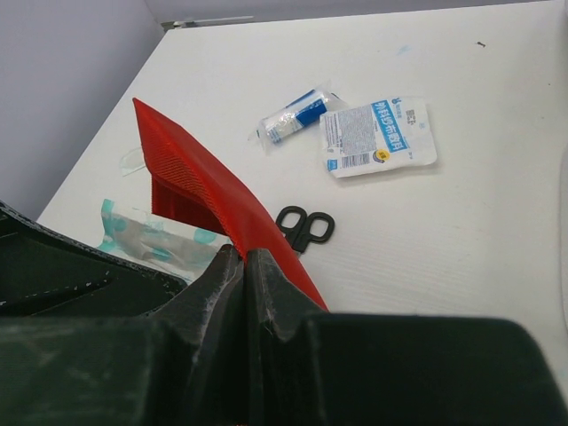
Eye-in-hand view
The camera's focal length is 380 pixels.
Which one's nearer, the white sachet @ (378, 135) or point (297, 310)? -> point (297, 310)
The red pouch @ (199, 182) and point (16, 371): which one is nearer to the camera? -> point (16, 371)
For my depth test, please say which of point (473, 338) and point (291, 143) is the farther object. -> point (291, 143)
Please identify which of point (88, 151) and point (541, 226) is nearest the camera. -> point (541, 226)
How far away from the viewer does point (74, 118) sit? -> 24.5 in
